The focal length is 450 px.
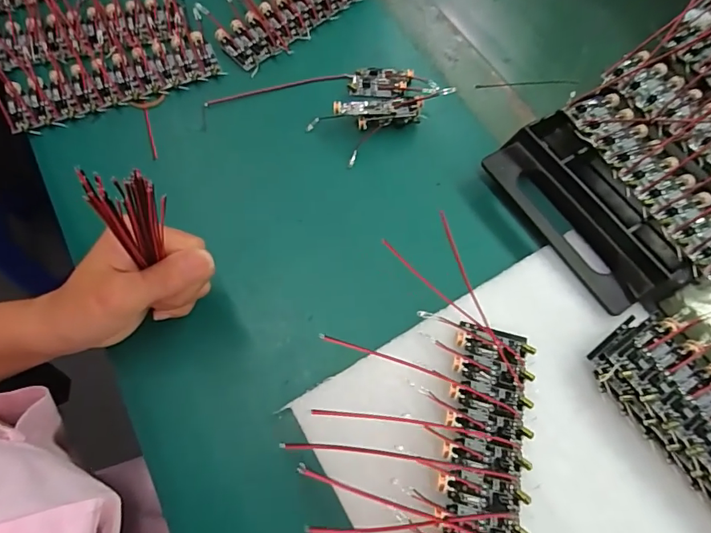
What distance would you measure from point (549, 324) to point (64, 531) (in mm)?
269

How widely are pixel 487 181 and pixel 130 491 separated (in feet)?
1.29

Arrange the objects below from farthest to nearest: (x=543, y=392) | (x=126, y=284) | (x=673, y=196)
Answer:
(x=673, y=196), (x=543, y=392), (x=126, y=284)

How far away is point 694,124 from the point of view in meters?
0.32

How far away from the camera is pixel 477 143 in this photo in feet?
1.14

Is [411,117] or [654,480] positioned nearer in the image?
[654,480]

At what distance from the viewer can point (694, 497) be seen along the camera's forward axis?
0.24 m

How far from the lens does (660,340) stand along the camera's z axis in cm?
25.5

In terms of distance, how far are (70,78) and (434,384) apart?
35.6 cm

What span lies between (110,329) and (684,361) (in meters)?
0.31

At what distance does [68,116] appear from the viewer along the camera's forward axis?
34.3cm

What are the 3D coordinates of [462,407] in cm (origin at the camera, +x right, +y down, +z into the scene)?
(5.9, 7.7, 25.0)

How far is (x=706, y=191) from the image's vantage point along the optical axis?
11.44 inches

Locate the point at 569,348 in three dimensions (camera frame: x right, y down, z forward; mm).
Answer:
(130, 49, 272)

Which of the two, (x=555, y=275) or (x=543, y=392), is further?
(x=555, y=275)

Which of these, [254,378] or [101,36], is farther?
[101,36]

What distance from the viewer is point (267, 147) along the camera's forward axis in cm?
34.4

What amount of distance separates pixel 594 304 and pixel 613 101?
0.516 ft

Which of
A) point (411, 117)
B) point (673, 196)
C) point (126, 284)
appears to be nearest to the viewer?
point (126, 284)

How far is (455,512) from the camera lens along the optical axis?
223 mm

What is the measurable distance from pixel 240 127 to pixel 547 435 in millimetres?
294

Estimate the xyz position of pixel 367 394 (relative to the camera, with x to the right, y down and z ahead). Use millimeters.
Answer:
(7, 71, 257)

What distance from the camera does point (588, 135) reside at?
0.31 metres
